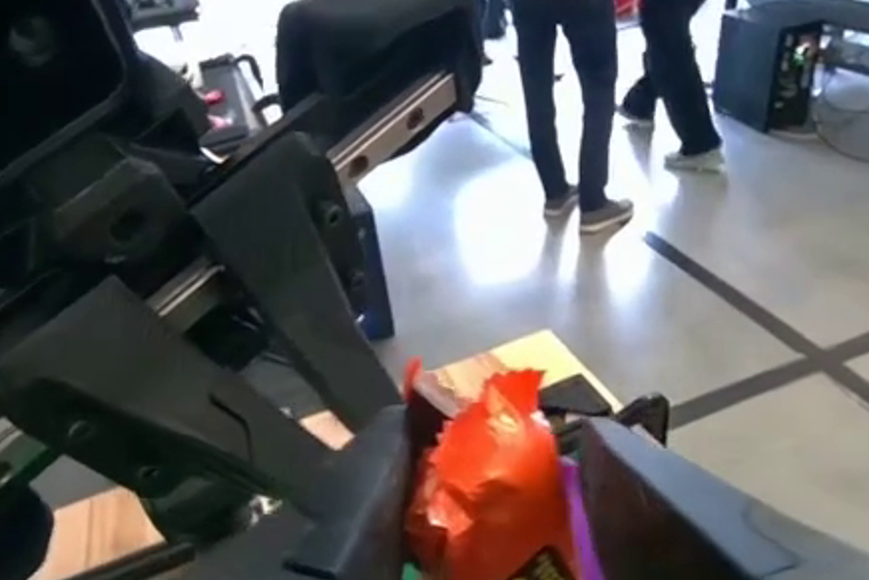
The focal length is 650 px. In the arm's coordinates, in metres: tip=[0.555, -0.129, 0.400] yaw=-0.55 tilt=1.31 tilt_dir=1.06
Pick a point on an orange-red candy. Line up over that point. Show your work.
Orange-red candy: pixel (495, 537)
Where the gripper would land: (514, 452)
Offset right in the image: about -0.004 m
Offset up in the image: about -0.018 m
Image right, in the arm's axes = (cos(yaw), sin(yaw)) = (cos(-0.55), sin(-0.55)) = (0.853, -0.523)
Image up, in the arm's axes = (-sin(yaw), cos(yaw)) = (0.523, 0.853)
Move = offset right * image right + offset up * image up = -0.004 * (0.853, -0.523) + (-0.018) * (0.523, 0.853) = (-0.013, -0.013) m
Goal = tip + move = (0.555, -0.129) + (-0.013, -0.013) = (0.542, -0.142) m
Length of the move = sqrt((-0.013)^2 + (-0.013)^2) = 0.018 m
Lined up before moving (within 0.02 m)? 0.018 < 0.02, so yes
